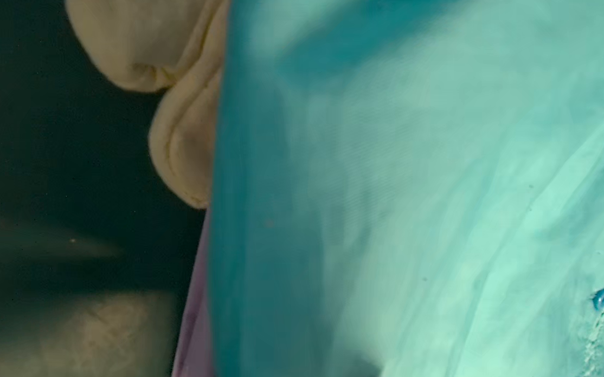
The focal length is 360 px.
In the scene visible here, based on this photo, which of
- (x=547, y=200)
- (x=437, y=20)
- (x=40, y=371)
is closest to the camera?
(x=437, y=20)

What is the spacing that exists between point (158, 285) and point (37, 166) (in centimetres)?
4.9

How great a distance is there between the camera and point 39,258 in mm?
98

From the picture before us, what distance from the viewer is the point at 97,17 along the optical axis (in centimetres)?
7.9

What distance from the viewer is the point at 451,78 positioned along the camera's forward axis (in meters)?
0.062

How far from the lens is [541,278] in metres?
0.156

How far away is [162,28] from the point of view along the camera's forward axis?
82mm

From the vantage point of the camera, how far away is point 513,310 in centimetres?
15.8

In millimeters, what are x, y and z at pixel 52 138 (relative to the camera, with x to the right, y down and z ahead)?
(-61, -12, 89)

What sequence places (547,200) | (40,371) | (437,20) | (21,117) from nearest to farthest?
(437,20)
(21,117)
(40,371)
(547,200)

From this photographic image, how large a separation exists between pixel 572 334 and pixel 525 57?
0.662ft

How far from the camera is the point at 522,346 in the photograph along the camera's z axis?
0.588ft

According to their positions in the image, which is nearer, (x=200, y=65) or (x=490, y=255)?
(x=200, y=65)

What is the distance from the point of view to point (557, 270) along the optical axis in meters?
0.158

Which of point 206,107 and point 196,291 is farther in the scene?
point 196,291

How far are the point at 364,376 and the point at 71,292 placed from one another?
0.272 feet

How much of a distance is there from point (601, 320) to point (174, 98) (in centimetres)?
26.2

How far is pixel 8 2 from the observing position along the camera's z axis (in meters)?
0.076

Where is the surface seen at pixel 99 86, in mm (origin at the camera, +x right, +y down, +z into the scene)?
(-51, -24, 90)

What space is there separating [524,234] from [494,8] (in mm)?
103

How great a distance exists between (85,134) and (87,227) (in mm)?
25

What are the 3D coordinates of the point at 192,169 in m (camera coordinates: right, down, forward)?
(-0.030, -0.005, 0.100)

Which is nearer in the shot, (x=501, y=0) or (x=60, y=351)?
(x=501, y=0)
